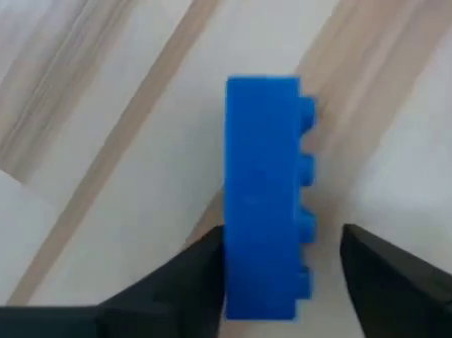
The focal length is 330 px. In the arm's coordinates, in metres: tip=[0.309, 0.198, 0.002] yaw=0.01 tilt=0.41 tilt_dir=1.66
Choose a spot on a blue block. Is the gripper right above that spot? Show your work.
Blue block: at (266, 197)
Where the gripper would land: (287, 237)
Gap right in the picture ≈ -0.007 m
Gap up in the picture ≈ 0.013 m
Picture right, in the arm's axes = (cos(yaw), sin(yaw)) = (cos(0.01), sin(0.01)) = (1.000, 0.010)
Picture up, in the arm's axes = (-sin(yaw), cos(yaw)) = (-0.010, 1.000)
Move = gap right × picture right + gap up × picture up = -0.007 × (1.000, 0.010) + 0.013 × (-0.010, 1.000) = (-0.007, 0.013) m
Goal = tip + move = (0.309, 0.198) + (-0.007, 0.013) = (0.302, 0.211) m
Distance to move = √((-0.007)² + 0.013²) = 0.015 m
Lined up (within 0.02 m)? 0.015 < 0.02, so yes
